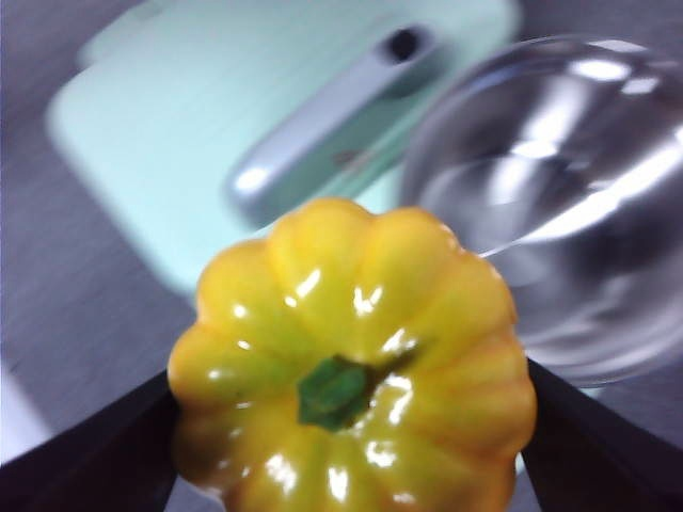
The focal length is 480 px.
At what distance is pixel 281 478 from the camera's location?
86mm

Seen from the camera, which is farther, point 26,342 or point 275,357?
point 26,342

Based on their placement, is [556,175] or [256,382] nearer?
[256,382]

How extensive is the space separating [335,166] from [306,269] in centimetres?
18.6

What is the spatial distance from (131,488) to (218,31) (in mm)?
273

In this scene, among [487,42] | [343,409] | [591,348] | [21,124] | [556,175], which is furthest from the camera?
[21,124]

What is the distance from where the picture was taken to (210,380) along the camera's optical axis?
0.092 meters

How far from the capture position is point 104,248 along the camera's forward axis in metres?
0.366

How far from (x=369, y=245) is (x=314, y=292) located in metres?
0.015

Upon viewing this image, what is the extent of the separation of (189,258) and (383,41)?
155mm

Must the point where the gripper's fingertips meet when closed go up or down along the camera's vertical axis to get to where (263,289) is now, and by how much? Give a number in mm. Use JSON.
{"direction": "up", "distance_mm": 23}

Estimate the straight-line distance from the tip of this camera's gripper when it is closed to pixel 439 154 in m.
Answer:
0.150

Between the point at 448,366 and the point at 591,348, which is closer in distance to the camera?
the point at 448,366

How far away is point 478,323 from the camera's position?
9.2cm

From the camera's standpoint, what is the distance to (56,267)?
0.365 meters

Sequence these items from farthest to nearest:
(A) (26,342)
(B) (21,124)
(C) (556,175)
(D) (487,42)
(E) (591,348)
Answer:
1. (B) (21,124)
2. (A) (26,342)
3. (D) (487,42)
4. (C) (556,175)
5. (E) (591,348)

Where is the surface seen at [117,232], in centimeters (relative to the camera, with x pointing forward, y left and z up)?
(36.8, 17.6, 1.7)

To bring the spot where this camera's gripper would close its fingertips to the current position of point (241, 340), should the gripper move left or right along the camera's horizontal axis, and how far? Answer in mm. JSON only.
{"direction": "left", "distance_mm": 22}

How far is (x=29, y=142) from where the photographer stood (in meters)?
0.386

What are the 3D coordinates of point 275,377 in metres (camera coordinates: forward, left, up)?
(0.092, 0.014, -0.023)

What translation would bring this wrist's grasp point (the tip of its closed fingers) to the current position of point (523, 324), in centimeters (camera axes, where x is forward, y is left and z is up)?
(13.0, -9.0, -0.7)

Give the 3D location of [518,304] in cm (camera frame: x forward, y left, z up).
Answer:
(26.1, -9.1, -2.7)

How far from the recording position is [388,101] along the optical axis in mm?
274

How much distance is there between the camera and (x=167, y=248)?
27.2cm

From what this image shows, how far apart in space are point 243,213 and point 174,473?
0.163m

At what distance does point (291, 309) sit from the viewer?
9.4cm

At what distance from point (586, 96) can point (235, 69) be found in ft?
0.635
